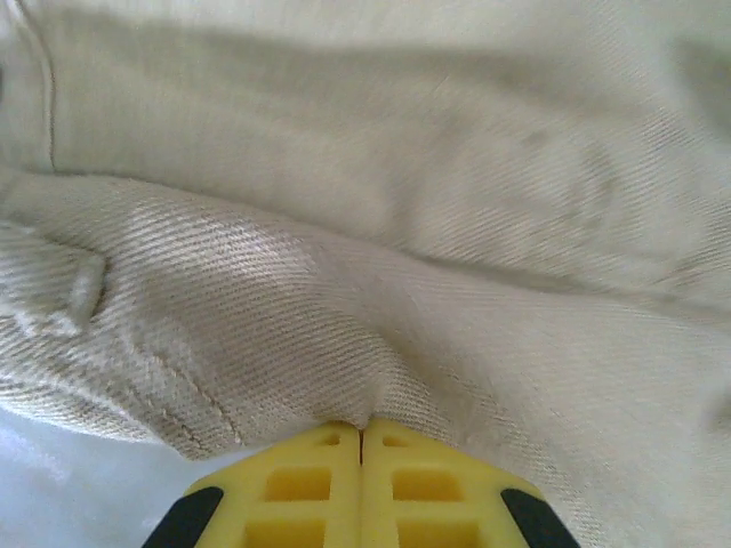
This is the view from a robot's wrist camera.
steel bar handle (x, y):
Steel bar handle not visible
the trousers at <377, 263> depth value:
11 cm
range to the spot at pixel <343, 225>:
11 cm
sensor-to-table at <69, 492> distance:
11 cm
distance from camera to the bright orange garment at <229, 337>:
Not in this picture
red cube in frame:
False
